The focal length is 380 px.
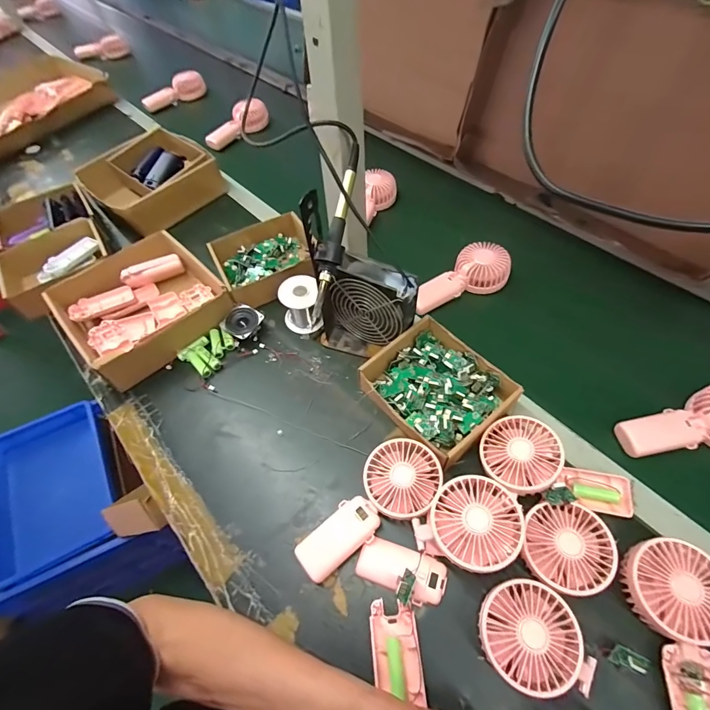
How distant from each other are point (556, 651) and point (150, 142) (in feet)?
3.46

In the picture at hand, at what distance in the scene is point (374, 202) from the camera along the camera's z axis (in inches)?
29.18

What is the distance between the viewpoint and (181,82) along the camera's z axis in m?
1.05

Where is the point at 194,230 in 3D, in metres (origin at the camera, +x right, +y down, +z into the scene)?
(-0.322, -0.248, 0.780)

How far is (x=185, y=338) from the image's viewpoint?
0.57 metres

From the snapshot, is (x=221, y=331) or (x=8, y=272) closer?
(x=221, y=331)

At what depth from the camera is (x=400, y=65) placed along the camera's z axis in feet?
2.35

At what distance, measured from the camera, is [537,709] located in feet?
1.10

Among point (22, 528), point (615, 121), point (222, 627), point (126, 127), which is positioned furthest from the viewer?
point (126, 127)

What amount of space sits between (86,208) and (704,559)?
1.04 meters

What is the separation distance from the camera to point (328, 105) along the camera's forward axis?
0.42m

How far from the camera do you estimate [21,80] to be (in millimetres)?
1160

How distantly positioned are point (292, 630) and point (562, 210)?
2.618 ft

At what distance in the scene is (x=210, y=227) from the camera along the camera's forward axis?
79.7 centimetres

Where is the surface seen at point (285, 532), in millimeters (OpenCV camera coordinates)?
(-81, 210, 433)

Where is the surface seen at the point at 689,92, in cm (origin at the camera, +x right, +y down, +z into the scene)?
(49.7, -38.8, 56.4)

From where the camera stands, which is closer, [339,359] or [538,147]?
[339,359]

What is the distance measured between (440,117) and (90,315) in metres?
0.72

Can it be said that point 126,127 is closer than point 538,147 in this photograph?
No

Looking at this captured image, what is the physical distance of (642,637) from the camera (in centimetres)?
34.6

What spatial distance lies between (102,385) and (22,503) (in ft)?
1.96

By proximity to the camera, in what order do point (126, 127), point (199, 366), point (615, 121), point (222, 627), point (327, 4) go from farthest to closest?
point (126, 127), point (615, 121), point (199, 366), point (327, 4), point (222, 627)

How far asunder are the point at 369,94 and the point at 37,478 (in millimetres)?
1139
